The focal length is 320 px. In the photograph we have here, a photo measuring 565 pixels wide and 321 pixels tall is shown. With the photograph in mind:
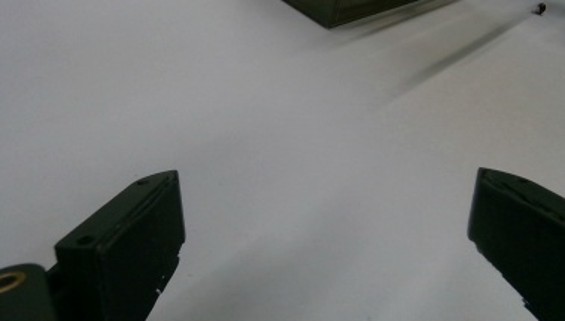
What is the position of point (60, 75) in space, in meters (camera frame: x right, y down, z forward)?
(-0.135, -0.052, 0.200)

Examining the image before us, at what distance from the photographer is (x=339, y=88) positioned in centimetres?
22.8

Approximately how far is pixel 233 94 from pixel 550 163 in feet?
0.690

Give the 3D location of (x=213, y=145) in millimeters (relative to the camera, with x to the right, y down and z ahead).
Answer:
(-37, -8, 178)

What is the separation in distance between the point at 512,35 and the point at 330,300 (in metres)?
0.358

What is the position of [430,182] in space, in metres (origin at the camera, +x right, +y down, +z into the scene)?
(0.083, 0.013, 0.179)

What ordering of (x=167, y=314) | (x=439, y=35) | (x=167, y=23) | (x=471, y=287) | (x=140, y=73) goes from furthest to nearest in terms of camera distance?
1. (x=439, y=35)
2. (x=167, y=23)
3. (x=140, y=73)
4. (x=471, y=287)
5. (x=167, y=314)

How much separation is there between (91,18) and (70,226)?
182 mm

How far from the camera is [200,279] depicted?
129 millimetres

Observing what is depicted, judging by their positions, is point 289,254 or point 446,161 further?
point 446,161

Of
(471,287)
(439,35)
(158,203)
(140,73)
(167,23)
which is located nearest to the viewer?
(158,203)

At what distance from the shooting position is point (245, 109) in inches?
7.90

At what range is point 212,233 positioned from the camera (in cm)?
14.3

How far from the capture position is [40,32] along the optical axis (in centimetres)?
22.7

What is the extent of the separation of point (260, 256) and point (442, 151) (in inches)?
5.21

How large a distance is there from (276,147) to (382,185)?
62 millimetres

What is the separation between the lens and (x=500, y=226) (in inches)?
3.11

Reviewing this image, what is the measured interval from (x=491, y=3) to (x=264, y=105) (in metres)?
0.358

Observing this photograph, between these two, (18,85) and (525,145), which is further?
(525,145)

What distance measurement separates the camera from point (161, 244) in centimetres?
7.9

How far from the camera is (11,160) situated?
15.5cm

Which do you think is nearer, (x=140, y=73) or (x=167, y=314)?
(x=167, y=314)

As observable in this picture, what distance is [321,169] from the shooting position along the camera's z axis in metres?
0.176
